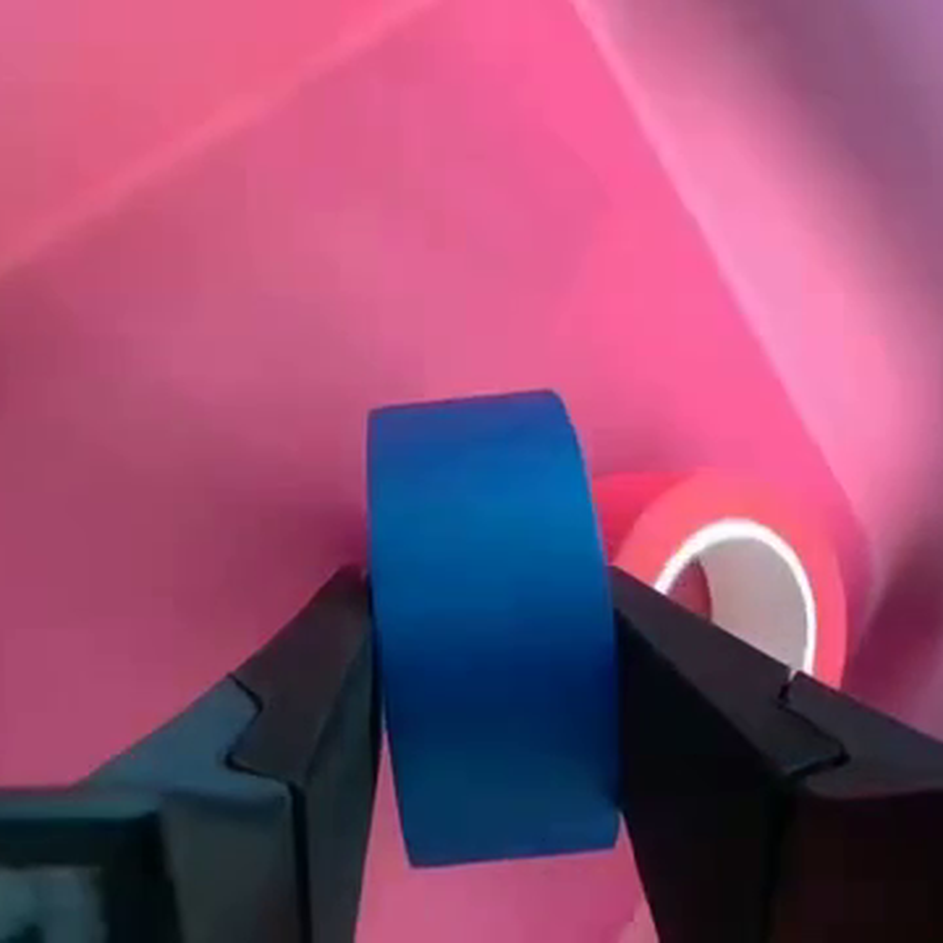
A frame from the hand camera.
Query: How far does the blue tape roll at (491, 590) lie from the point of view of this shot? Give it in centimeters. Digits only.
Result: 9.0
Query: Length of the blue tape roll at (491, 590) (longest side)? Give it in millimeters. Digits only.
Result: 54
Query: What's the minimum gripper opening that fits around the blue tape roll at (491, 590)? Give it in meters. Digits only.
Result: 0.024
